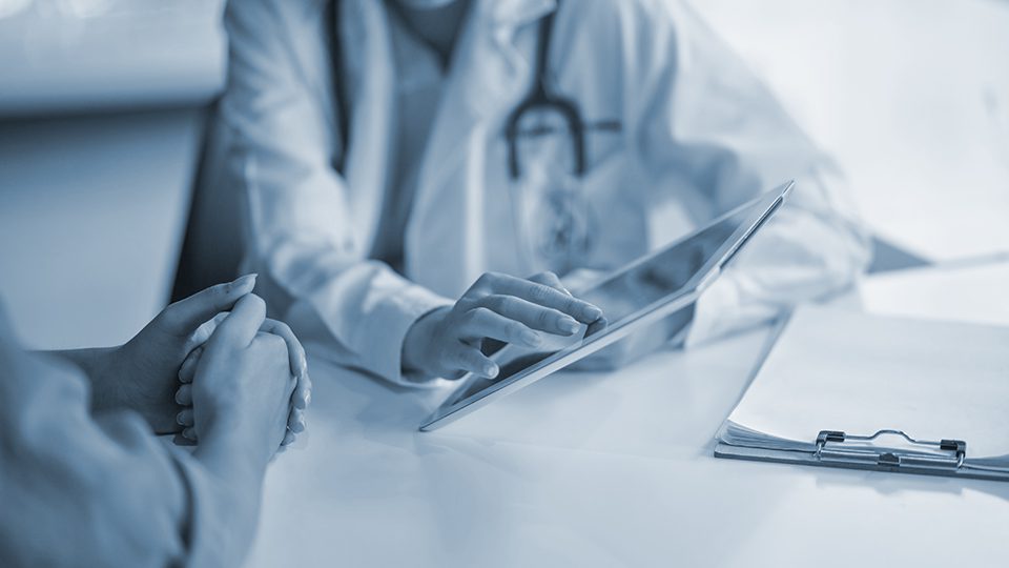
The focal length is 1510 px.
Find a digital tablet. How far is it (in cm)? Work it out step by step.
Location: (622, 305)
Endpoints: (420, 428), (793, 185)
Apparent span = √((793 − 420)² + (428 − 185)²) = 445 px
Actual span ≈ 27.1 cm
Depth = focal length × actual span / apparent span = 1510 × 27.1 / 445 = 92.0 cm
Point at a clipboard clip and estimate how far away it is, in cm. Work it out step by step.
Location: (889, 455)
Endpoints: (817, 446), (966, 455)
Apparent span = √((966 − 817)² + (455 − 446)²) = 149 px
Actual span ≈ 8.4 cm
Depth = focal length × actual span / apparent span = 1510 × 8.4 / 149 = 85.1 cm
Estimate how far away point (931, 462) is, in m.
0.846
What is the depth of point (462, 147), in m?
1.320
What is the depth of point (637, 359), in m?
1.044
